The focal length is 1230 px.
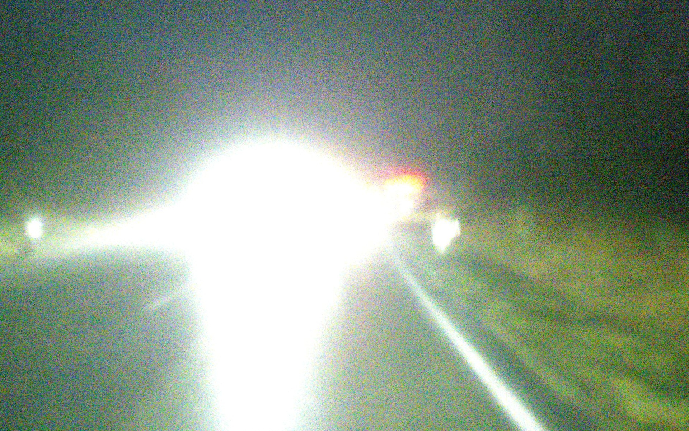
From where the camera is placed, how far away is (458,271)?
23170mm

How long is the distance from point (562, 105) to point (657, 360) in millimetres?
16202

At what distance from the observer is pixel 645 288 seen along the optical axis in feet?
61.2

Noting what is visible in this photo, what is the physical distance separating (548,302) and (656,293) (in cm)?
170

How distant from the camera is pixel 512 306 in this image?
15970mm

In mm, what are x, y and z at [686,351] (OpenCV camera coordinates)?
(3602, 1456, 12850)

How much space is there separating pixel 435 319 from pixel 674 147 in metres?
6.26

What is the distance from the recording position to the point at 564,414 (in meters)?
8.77

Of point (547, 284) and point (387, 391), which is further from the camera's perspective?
point (547, 284)

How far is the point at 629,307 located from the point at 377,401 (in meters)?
8.69

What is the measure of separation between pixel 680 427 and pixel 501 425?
3.79 ft

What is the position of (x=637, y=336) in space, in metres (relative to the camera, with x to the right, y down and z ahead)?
(3.21, 1.35, 13.35)

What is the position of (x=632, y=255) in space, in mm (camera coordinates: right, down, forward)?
(4854, 729, 20559)

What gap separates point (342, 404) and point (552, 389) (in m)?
1.89

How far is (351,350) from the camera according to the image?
1189 centimetres

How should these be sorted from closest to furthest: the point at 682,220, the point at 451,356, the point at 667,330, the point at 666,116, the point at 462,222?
the point at 451,356, the point at 667,330, the point at 682,220, the point at 666,116, the point at 462,222

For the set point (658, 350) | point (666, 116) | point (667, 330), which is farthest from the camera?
point (666, 116)

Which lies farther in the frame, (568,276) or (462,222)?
(462,222)

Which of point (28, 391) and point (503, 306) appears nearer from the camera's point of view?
point (28, 391)

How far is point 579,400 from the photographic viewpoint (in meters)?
9.24

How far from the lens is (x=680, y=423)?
26.6ft

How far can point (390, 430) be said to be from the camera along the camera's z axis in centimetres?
801

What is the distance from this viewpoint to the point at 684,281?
17668mm
